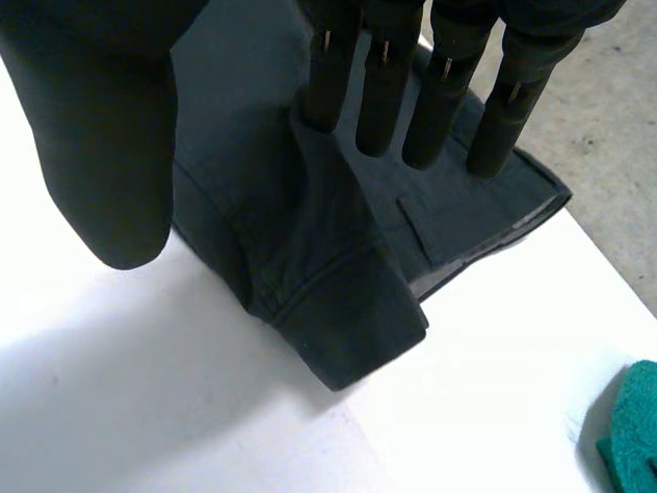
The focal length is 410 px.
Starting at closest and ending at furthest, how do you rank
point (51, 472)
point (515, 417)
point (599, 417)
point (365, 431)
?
point (51, 472) < point (365, 431) < point (515, 417) < point (599, 417)

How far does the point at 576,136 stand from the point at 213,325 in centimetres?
59.5

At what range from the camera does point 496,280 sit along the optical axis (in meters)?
0.337

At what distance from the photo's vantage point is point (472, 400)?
0.242 metres

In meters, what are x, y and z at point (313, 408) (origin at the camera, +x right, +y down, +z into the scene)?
(-0.007, 0.071, 0.180)

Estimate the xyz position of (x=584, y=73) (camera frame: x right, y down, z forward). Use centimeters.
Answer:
(34.9, -23.6, 55.3)

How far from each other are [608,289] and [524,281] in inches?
8.51

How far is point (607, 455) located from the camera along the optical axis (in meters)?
0.276

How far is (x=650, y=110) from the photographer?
0.517 metres

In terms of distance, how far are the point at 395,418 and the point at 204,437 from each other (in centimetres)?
9.6

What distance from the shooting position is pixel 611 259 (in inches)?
22.70

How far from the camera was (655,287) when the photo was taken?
1.806 ft

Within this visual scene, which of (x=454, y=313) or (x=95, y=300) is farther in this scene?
(x=454, y=313)

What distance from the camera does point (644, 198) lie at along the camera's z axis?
53.8cm

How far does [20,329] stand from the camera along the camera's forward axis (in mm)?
134

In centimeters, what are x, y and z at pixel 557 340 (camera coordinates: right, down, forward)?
(19.1, 7.8, 34.1)

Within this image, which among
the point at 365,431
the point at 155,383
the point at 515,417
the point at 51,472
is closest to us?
the point at 51,472

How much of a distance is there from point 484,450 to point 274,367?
5.23 inches

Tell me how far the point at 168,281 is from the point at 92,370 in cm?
4.6

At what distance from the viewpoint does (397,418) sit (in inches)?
8.00

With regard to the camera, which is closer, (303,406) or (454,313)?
(303,406)

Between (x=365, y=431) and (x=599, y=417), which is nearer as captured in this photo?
(x=365, y=431)

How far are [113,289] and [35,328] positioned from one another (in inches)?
1.12
